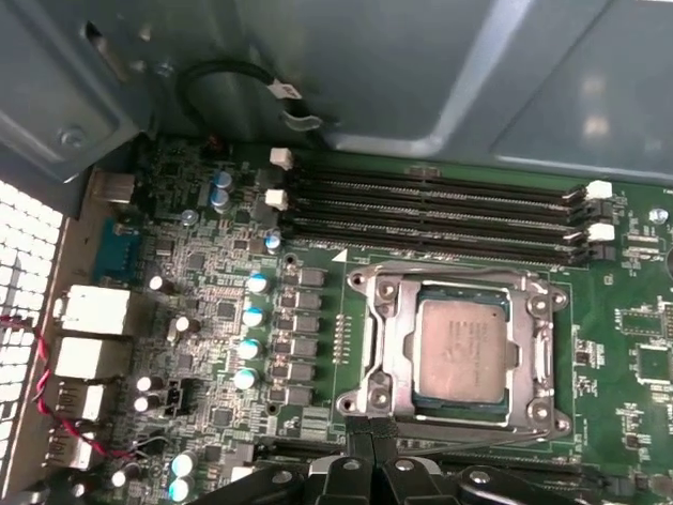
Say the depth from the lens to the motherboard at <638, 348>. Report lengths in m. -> Around 0.193 m.
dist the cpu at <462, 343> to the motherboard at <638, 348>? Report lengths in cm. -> Just about 8.6 cm.
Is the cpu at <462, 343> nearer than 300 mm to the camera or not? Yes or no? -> Yes.
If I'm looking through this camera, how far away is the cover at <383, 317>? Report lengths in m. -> Approximately 0.188 m.
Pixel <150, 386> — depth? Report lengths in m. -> 0.171 m from the camera.
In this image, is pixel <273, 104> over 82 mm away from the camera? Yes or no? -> Yes.
